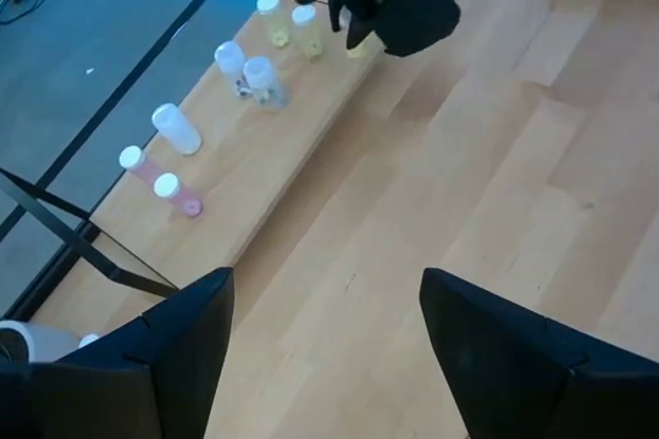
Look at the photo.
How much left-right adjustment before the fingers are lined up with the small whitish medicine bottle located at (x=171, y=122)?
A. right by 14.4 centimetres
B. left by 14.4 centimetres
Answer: B
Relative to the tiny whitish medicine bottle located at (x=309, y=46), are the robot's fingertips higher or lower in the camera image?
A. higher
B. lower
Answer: B
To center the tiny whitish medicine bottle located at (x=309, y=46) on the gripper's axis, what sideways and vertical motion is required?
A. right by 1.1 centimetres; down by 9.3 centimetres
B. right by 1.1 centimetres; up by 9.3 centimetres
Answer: B
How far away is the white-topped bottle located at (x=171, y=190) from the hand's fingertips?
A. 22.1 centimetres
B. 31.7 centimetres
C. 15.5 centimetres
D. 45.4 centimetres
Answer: B
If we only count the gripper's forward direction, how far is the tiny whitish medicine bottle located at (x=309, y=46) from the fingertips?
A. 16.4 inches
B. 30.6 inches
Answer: A
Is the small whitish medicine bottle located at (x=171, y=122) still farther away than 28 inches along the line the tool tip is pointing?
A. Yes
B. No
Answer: B
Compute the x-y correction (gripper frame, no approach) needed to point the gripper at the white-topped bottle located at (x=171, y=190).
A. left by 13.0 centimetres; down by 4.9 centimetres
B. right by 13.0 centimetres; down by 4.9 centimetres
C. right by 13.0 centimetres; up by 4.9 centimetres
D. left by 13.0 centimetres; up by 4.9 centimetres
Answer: A
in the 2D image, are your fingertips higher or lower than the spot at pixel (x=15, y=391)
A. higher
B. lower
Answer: A
